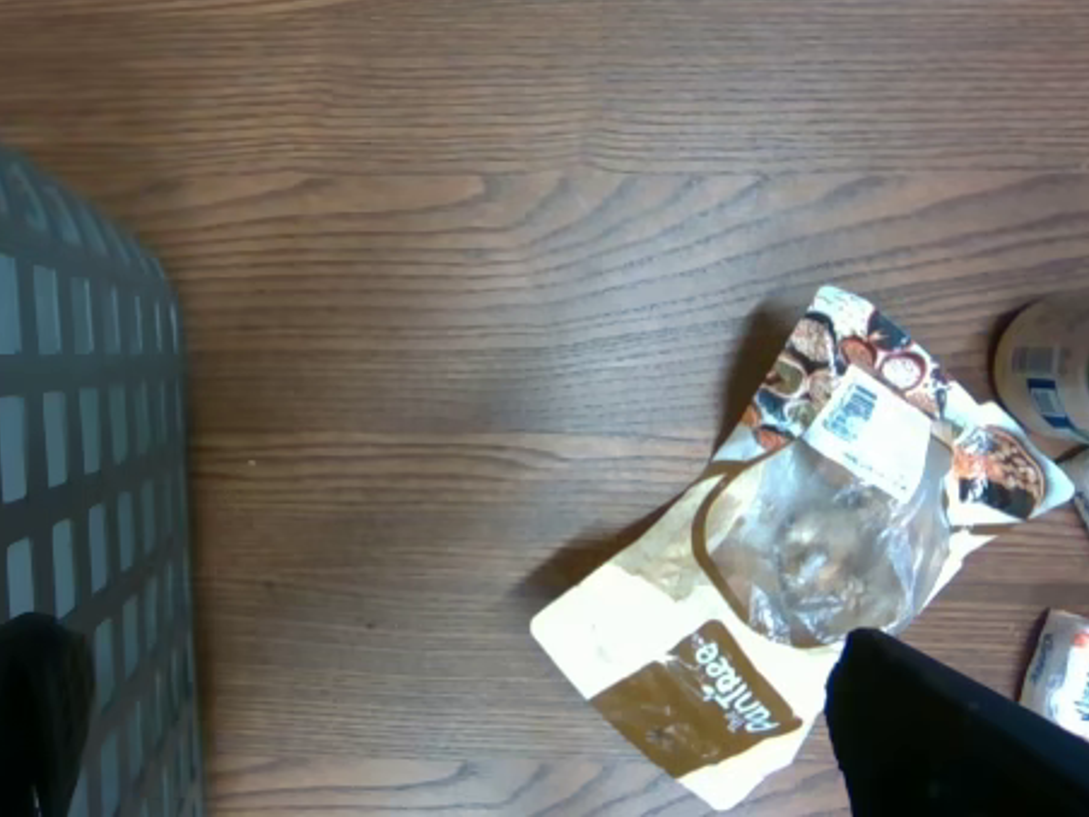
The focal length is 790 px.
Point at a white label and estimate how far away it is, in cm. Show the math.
Location: (868, 432)
Edges: (828, 403), (924, 467)
Span in pixels = √((924 - 828)² + (467 - 403)²) = 115 px
Physical span ≈ 4.9 cm
Distance from the camera = focal length · physical span / span in pixels = 790 · 4.9 / 115 = 33.7 cm
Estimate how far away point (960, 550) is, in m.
0.363
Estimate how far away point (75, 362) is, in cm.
23.0
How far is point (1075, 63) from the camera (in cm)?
35.7
